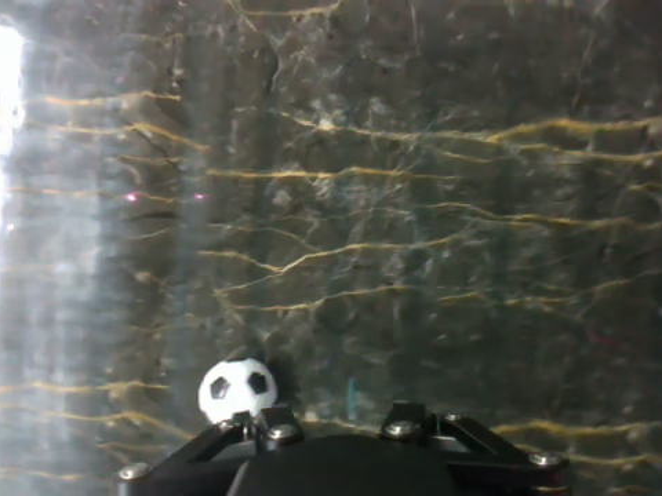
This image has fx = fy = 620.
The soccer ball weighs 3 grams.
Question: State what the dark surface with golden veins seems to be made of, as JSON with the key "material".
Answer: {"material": "marble or a marble-look material"}

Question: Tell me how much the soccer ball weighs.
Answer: The soccer ball weighs 3 grams.

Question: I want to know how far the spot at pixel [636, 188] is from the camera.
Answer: 29.6 cm or so.

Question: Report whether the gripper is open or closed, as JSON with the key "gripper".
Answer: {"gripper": "open"}

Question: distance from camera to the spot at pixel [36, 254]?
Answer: Approximately 32.7 cm.

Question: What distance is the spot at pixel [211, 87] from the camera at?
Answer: Looks like 31.5 cm.

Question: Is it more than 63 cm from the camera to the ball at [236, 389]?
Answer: No

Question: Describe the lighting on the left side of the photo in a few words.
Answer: Bright, with a whitish glare

